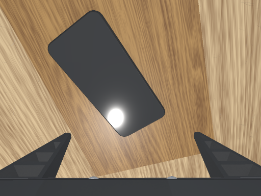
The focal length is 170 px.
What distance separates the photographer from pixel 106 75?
205 millimetres

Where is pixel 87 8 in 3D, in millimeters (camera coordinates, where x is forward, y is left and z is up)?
(181, 46, 97)

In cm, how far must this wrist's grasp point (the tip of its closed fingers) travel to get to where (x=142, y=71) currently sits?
10.8

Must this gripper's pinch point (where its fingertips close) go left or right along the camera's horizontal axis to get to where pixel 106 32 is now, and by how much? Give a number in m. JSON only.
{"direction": "left", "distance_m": 0.028}

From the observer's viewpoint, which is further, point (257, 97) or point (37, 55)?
point (257, 97)

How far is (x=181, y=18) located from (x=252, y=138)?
0.697 ft

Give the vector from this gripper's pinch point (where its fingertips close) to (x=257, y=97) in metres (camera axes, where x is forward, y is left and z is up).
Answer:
(0.106, -0.171, 0.027)

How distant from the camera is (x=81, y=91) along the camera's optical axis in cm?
21.4

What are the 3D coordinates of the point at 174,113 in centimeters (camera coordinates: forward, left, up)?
(23.8, -6.2, -2.2)

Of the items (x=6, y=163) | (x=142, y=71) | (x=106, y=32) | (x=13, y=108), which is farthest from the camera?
(x=6, y=163)

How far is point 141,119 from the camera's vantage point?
9.16 inches

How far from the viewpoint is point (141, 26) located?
189 millimetres

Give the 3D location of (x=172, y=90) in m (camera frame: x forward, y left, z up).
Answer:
(0.223, -0.056, 0.010)

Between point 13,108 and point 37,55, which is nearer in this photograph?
point 37,55

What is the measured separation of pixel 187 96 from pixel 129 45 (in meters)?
0.103

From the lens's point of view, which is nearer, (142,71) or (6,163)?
(142,71)

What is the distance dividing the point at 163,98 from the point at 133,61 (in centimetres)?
6.6

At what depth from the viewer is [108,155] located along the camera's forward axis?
272mm

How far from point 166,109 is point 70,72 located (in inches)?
5.36

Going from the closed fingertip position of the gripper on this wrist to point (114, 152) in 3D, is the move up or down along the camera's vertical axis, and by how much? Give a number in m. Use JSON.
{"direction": "down", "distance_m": 0.061}

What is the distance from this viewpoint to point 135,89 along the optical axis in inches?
8.41

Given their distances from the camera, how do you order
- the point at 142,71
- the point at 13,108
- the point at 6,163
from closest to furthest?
the point at 142,71
the point at 13,108
the point at 6,163

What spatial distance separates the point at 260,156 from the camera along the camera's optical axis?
0.274 m

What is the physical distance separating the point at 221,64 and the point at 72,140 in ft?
0.764

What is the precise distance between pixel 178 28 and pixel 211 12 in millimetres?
38

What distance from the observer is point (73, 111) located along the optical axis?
0.236 m

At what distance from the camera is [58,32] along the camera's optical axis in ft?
0.628
